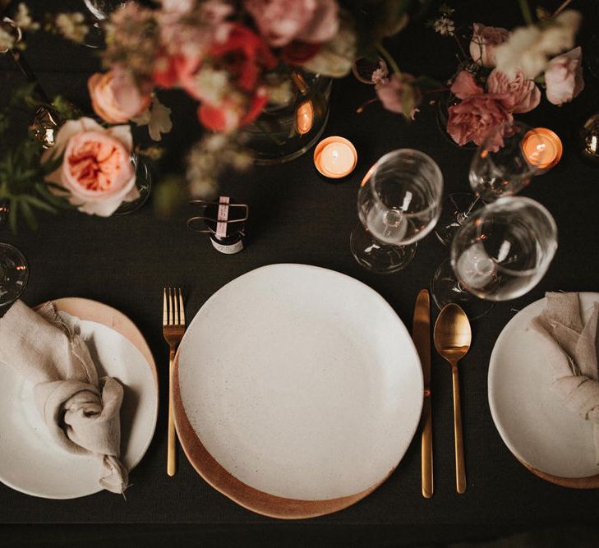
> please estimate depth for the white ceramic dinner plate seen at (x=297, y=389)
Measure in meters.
Its depth is about 0.741m.
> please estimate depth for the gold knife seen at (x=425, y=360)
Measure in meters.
Its depth is about 0.740m.
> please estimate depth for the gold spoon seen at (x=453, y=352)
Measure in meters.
Its depth is about 0.742m.
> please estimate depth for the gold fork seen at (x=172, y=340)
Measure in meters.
Its depth is about 0.742m.
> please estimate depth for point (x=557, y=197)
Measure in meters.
Its depth is about 0.800m.
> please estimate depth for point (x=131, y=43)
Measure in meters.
Its depth is about 0.549m.
